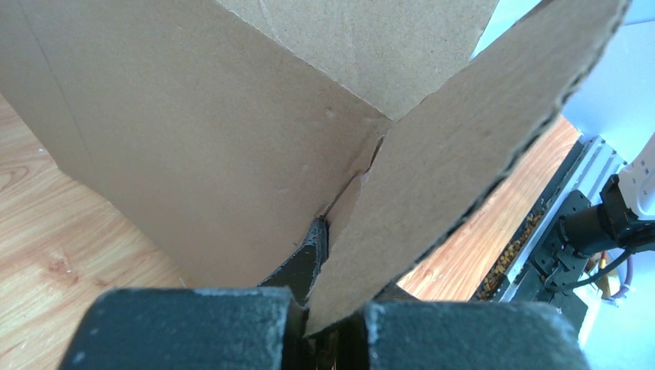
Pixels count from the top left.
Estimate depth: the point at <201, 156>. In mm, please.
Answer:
170 mm
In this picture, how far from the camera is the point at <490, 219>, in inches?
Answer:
18.3 in
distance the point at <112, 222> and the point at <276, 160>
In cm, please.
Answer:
23.9 cm
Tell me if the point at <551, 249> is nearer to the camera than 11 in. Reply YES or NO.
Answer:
NO
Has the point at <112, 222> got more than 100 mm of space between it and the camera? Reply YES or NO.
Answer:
YES
